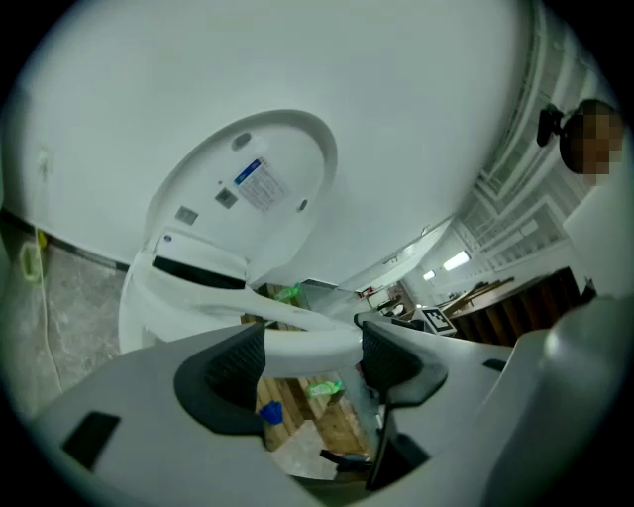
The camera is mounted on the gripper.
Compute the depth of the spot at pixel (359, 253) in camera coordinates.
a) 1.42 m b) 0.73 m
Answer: a
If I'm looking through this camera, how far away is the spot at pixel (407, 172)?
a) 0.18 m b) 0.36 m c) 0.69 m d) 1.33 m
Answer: c
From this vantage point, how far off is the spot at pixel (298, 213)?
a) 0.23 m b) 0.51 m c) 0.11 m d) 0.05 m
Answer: b
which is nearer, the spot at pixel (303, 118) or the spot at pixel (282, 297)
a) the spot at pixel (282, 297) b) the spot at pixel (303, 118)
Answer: b
